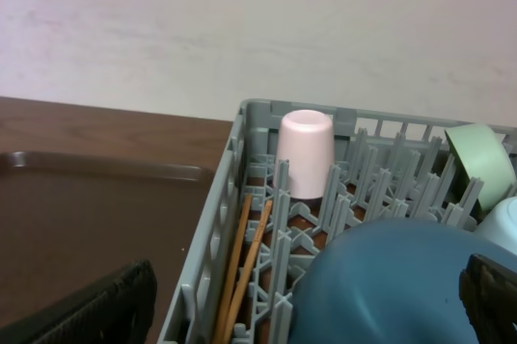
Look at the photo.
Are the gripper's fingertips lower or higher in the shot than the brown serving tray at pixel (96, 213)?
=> lower
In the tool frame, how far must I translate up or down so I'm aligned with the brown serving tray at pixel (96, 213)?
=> down: 11.6 centimeters
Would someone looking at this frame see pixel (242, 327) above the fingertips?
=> nope
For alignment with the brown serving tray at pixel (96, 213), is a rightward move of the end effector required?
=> nope
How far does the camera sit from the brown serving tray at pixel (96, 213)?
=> roughly 34.3 centimeters
